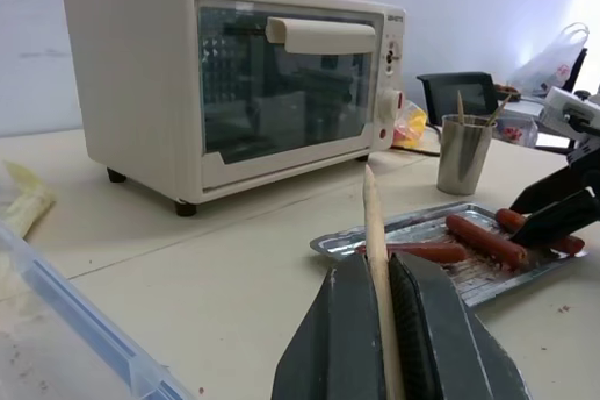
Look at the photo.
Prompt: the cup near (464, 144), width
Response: 5.2 cm

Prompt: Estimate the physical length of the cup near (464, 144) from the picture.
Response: 10.1 cm

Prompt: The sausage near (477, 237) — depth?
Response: 39.0 cm

